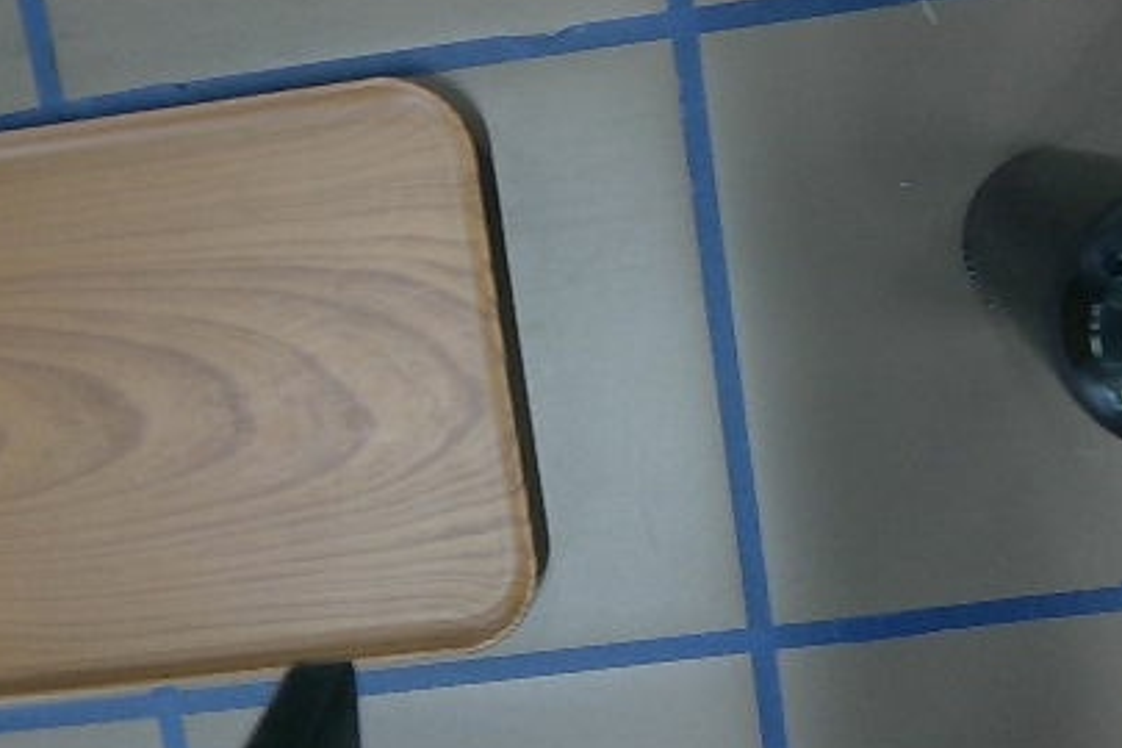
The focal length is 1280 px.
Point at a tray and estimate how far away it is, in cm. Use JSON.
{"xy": [131, 397], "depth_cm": 49.9}
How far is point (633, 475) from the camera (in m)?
0.493
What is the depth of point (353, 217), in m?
0.484
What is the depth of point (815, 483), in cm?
49.0
